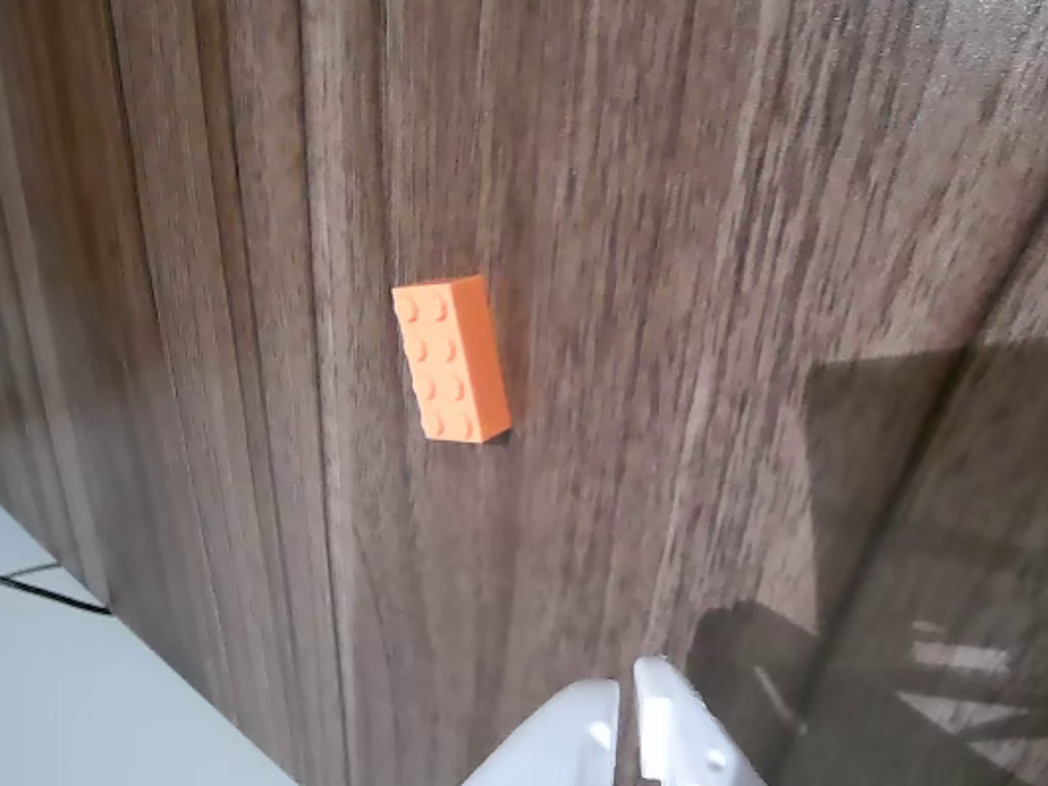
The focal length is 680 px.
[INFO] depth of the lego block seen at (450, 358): 0.14 m
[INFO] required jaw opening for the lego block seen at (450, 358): 0.02 m
